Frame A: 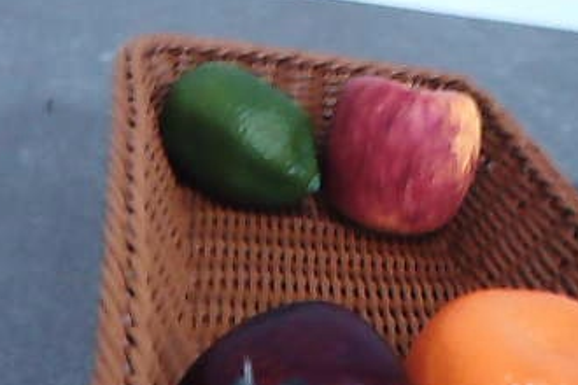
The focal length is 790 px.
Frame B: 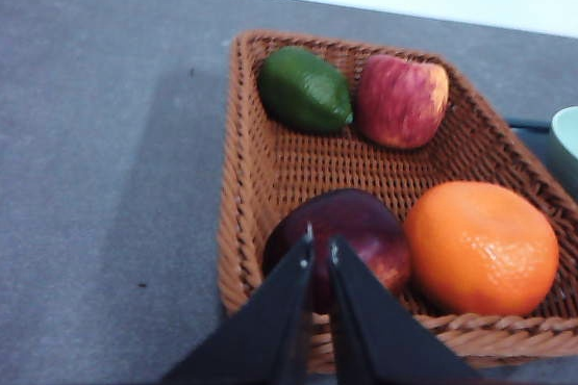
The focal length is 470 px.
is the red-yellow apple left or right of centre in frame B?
right

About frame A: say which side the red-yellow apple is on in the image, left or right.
right

